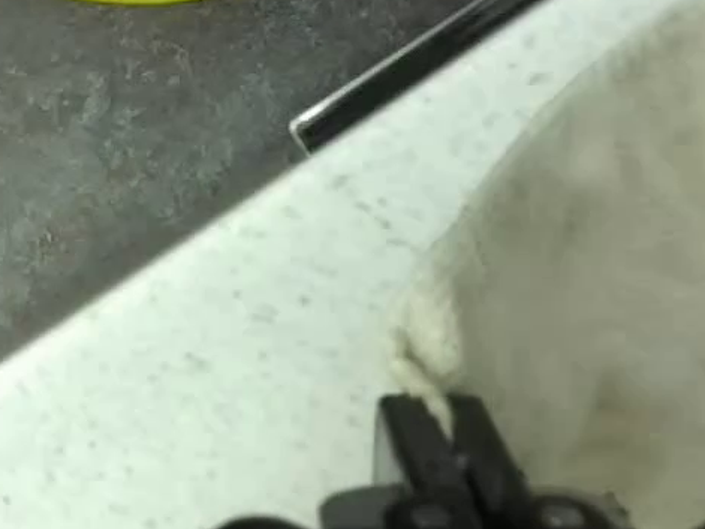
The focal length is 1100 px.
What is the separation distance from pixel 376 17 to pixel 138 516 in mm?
929

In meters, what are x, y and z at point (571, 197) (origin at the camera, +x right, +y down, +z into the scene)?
(0.041, -0.012, 0.214)

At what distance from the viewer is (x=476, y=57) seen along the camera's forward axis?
0.230m

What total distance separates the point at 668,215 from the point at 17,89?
1007 mm

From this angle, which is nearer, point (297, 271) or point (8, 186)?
point (297, 271)

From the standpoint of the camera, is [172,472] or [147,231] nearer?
[172,472]

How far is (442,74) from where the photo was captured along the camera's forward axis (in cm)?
23.2

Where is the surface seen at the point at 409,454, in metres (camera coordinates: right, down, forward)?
(0.007, 0.025, 0.146)

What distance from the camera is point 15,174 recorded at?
3.724ft

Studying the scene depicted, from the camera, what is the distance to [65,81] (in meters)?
1.122

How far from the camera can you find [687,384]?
22.6 centimetres

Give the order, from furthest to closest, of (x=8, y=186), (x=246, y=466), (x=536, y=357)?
(x=8, y=186), (x=246, y=466), (x=536, y=357)

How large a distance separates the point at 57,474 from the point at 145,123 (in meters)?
0.922

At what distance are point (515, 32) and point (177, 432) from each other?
0.110m

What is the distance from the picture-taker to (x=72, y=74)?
3.680ft

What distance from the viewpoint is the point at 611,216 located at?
0.217 m

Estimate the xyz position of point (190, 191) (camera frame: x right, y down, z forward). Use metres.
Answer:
(-0.170, -0.076, 1.140)

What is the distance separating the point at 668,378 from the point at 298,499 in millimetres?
81

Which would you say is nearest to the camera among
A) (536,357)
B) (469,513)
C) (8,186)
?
(469,513)

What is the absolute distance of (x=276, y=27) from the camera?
1.119 m

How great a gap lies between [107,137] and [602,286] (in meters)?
0.972

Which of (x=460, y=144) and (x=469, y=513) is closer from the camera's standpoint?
(x=469, y=513)

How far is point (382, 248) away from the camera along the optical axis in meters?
0.234
